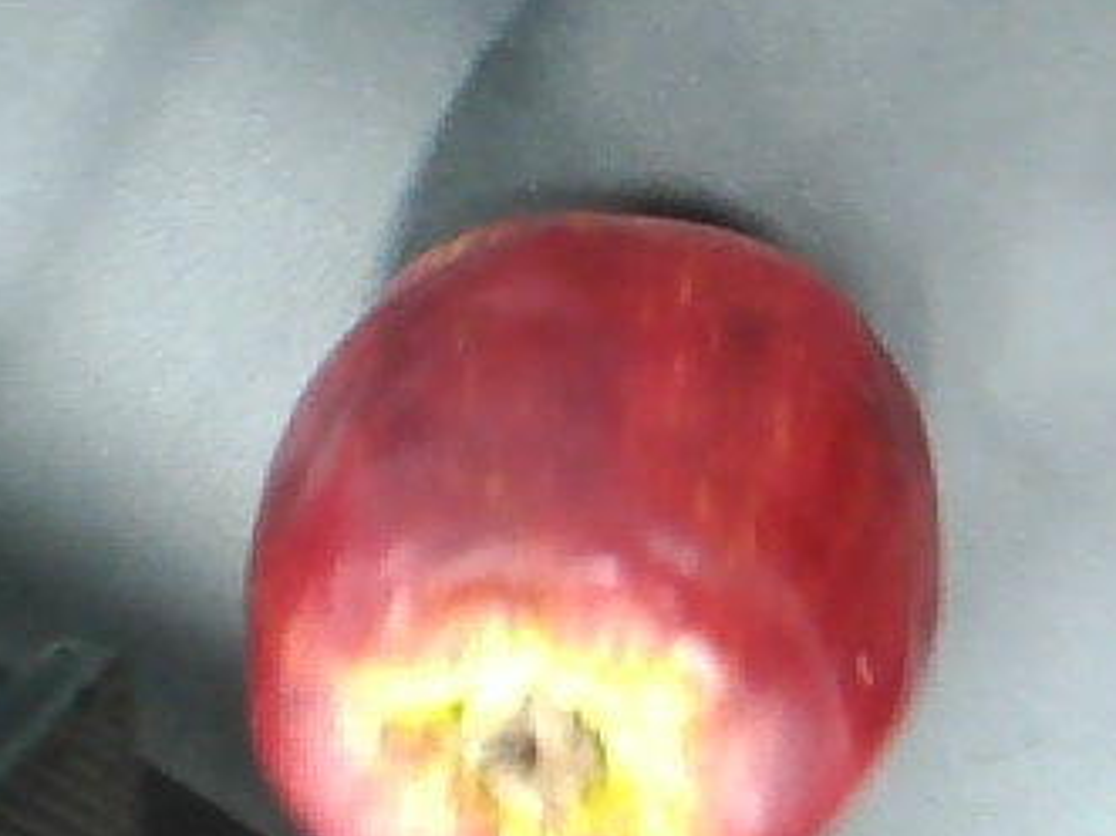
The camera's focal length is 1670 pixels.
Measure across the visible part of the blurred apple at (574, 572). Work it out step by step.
Real size ≈ 7.1 cm
Edges: (321, 370), (852, 795)
Size in pixels = sqrt((852 - 321)^2 + (795 - 370)^2) = 680 px
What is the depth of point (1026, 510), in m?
0.223
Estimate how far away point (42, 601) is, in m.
0.237
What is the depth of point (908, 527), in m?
0.176
